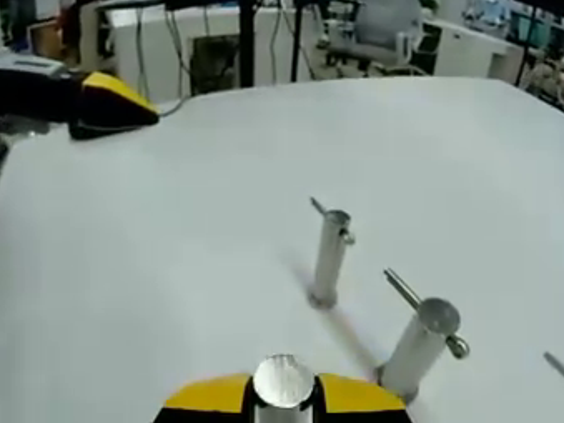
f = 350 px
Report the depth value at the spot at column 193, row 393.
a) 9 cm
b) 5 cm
a) 9 cm
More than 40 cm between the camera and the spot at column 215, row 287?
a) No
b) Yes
a) No
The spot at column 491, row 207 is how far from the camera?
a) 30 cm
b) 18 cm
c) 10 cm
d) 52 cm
a) 30 cm
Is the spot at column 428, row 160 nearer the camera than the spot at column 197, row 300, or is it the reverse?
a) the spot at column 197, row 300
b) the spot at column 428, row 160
a) the spot at column 197, row 300
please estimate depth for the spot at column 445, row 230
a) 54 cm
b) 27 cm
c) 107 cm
b) 27 cm
